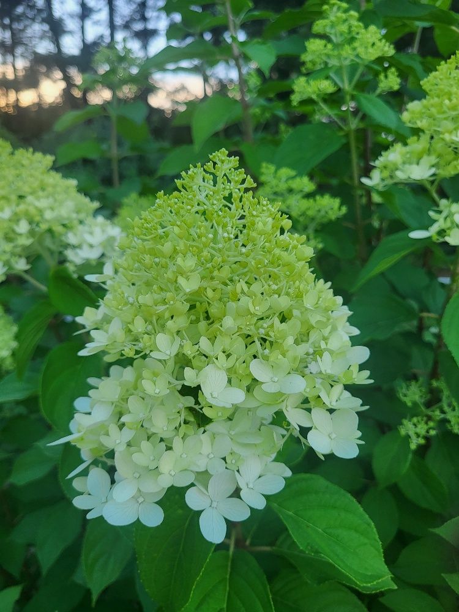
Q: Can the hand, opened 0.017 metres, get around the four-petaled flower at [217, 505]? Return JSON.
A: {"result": false}
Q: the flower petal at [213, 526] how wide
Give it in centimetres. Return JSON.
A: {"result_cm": 1.1}
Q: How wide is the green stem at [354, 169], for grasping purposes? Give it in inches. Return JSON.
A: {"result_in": 0.2}
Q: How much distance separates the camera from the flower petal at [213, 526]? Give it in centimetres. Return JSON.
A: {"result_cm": 29.3}
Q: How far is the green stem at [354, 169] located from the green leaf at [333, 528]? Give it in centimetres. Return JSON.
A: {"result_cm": 32.1}
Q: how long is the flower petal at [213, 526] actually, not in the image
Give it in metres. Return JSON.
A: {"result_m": 0.017}
